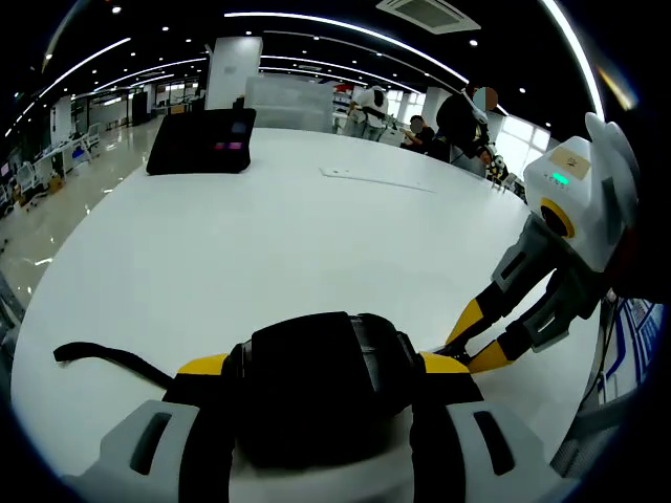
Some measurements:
**Question:** Estimate the distance from the camera to pixel (x=361, y=246). [centimeters] Round it. Answer in JSON.
**Answer:** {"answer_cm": 27}

**Question:** Of pixel (x=311, y=169) and the case at (x=315, y=381), is the latter farther from the camera? Answer in JSON.
**Answer:** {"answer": false}

**Question:** What depth does the camera see pixel (x=284, y=319) at in centimeters? Round it. Answer in JSON.
**Answer:** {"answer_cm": 17}

**Question:** Is pixel (x=413, y=249) or pixel (x=353, y=88) the nearer one? Answer in JSON.
**Answer:** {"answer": "pixel (x=413, y=249)"}

